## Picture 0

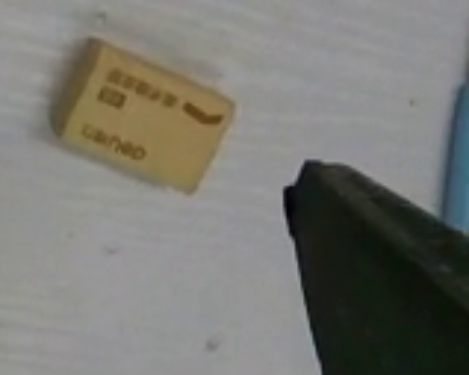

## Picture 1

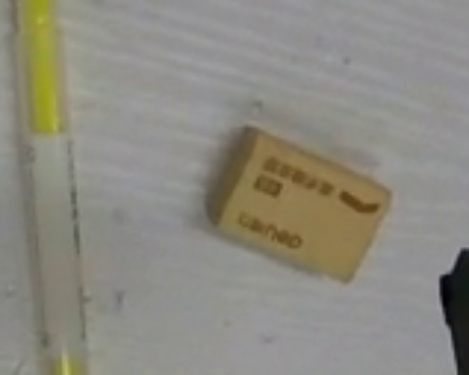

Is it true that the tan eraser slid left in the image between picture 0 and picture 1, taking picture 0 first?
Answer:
No.
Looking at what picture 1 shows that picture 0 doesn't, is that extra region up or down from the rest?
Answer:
Up.
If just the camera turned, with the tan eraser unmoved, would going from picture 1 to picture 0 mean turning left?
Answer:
No.
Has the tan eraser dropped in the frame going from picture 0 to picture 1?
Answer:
Yes.
